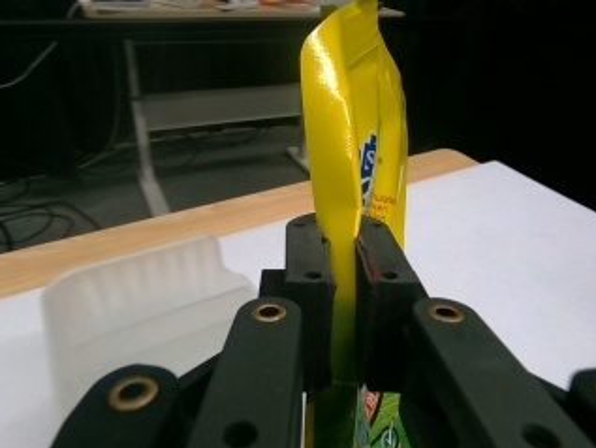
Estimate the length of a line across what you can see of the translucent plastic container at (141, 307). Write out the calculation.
Physical size ≈ 14.8 cm
Edge pixels: (49, 347), (249, 282)
Size in the image = √((249 - 49)² + (347 - 282)²) = 210 px
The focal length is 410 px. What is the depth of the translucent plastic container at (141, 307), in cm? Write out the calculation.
Depth = focal length · physical size / size in the image = 410 · 14.8 / 210 = 28.9 cm
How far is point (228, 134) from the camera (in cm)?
215.1
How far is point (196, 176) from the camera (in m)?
1.802
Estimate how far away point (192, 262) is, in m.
0.320
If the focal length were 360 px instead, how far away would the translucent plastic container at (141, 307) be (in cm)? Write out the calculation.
Depth = focal length · physical size / size in the image = 360 · 14.8 / 210 = 25.4 cm
